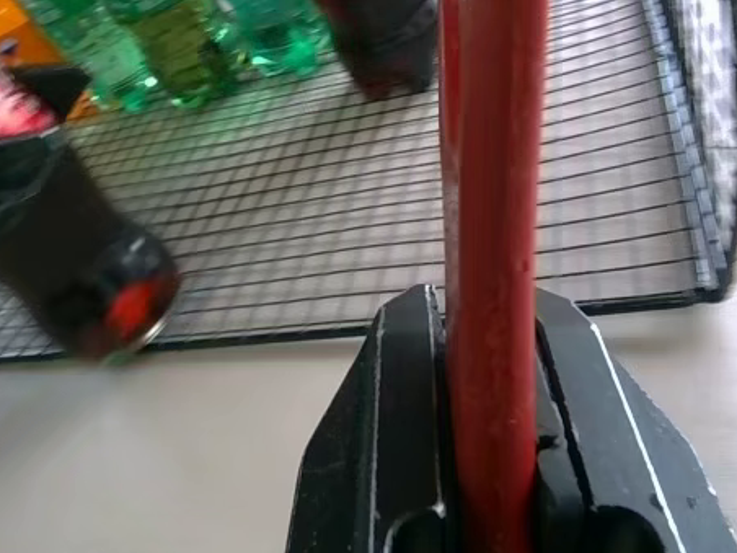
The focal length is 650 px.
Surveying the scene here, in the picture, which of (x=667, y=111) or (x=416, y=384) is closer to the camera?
(x=416, y=384)

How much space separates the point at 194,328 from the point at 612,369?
0.678 feet

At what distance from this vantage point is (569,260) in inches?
8.25

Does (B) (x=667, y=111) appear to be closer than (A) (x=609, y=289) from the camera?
No

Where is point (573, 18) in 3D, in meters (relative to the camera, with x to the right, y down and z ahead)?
(0.103, -0.130, 0.312)

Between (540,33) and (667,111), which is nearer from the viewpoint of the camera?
(540,33)

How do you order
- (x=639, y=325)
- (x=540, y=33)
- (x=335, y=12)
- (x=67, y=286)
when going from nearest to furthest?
(x=540, y=33), (x=639, y=325), (x=67, y=286), (x=335, y=12)

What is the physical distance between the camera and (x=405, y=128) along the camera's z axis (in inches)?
11.76

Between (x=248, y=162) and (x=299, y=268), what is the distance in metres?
0.096

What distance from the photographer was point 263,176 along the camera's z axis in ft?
1.027

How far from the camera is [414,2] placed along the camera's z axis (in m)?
0.281

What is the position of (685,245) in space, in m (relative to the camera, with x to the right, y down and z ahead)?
(0.099, -0.010, 0.196)

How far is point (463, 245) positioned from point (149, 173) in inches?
12.98

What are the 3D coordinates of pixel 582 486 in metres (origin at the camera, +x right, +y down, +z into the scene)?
(0.019, 0.019, 0.058)

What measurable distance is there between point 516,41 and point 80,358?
0.240m

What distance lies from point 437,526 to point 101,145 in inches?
15.56

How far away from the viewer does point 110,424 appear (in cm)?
23.9

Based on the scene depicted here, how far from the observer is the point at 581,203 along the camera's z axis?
0.225m

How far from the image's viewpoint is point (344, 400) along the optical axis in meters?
0.071

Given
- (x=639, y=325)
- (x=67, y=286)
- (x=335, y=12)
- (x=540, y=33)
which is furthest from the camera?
(x=335, y=12)

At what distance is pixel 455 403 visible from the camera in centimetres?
6.1

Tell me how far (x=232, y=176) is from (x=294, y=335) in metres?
0.123

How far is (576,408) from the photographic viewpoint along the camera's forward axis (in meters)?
0.065
